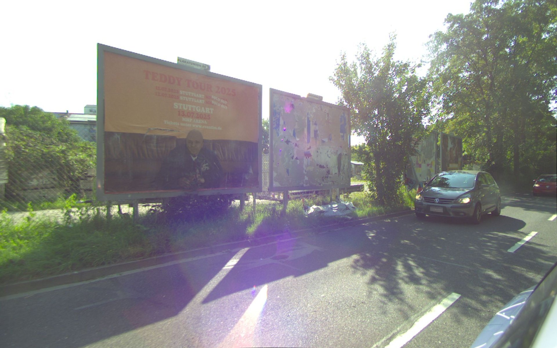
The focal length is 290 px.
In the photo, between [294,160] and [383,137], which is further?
[383,137]

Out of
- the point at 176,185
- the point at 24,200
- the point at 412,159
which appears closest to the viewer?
the point at 176,185

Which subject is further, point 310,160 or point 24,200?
point 24,200

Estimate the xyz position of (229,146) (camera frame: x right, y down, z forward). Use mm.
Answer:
(-1103, -564, 7018)

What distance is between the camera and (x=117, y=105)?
5449mm

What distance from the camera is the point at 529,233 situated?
23.1ft

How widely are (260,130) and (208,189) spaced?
2068 millimetres

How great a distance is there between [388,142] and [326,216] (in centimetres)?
481

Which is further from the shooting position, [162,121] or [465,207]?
[465,207]

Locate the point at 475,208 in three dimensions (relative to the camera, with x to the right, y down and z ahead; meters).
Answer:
(5.82, 1.07, 8.34)

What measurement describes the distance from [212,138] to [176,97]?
115cm

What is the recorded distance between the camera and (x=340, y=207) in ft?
30.0

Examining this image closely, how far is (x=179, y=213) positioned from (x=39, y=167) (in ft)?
24.1

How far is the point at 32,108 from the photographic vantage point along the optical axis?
13.6 metres

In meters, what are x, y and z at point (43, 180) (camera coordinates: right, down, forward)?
(-8.07, 0.32, 10.04)

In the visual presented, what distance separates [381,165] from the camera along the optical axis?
36.6 feet

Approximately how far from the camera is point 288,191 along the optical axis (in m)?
8.52

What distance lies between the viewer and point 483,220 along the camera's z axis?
8.82 meters

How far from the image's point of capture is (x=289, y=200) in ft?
27.2

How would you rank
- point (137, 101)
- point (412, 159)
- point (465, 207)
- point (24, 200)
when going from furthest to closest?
point (412, 159)
point (24, 200)
point (465, 207)
point (137, 101)

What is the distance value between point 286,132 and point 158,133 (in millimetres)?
3651

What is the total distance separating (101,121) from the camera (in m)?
5.25

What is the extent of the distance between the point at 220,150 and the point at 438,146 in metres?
13.3
